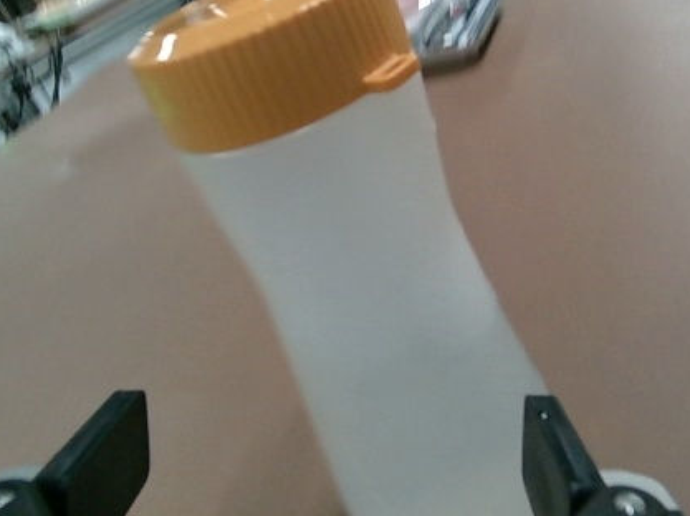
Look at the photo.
> Please say distance from gripper finger tip until the bottle at (282, 81). Round it. Tell me briefly.
Close to 10 cm.
> What's the gripper-frame vertical offset between the gripper's line and the orange cap at (282, 47)? Round it. Tell me briefly.
Nudge it 9 cm up.
